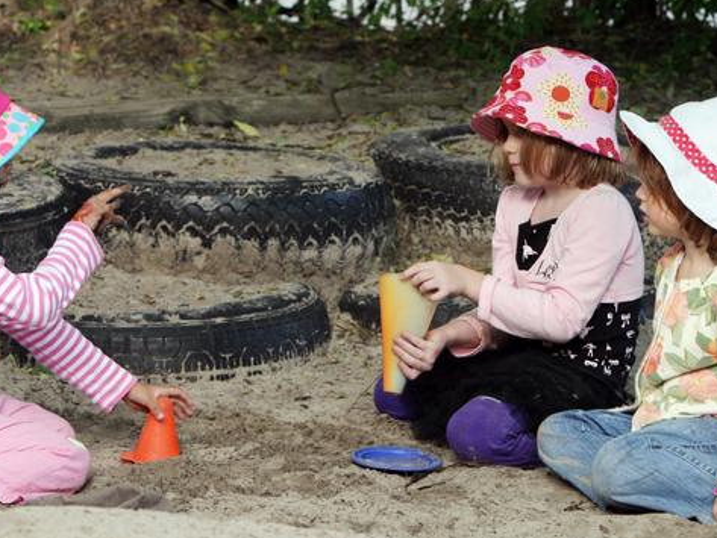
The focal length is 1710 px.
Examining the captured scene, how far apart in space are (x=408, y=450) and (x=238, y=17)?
493 cm

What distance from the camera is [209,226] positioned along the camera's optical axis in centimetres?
526

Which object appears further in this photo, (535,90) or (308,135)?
(308,135)

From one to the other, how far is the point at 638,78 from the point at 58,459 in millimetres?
5121

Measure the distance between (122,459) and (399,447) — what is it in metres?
0.65

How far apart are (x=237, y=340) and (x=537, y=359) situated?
38.4 inches

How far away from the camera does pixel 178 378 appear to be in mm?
4621

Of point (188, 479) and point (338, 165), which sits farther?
point (338, 165)

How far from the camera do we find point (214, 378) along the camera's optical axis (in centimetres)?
466

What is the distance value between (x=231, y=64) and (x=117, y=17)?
24.0 inches

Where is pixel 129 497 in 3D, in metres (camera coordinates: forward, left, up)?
(3.48, 0.46, -0.46)

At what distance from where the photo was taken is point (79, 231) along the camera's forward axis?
388cm

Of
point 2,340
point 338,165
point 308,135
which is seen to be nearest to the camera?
point 2,340

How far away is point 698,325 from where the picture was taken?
365 cm

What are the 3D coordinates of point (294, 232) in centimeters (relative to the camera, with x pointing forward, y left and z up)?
(530, 20, 11)

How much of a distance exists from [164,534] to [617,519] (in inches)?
44.5

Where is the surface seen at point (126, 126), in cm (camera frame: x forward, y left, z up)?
(717, 97, 60)

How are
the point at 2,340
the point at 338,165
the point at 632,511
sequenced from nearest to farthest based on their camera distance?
the point at 632,511, the point at 2,340, the point at 338,165

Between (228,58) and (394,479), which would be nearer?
(394,479)

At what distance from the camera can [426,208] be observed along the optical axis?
5.84m

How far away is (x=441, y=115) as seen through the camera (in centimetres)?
761

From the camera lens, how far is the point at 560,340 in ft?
13.1

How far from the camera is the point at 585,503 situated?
370cm
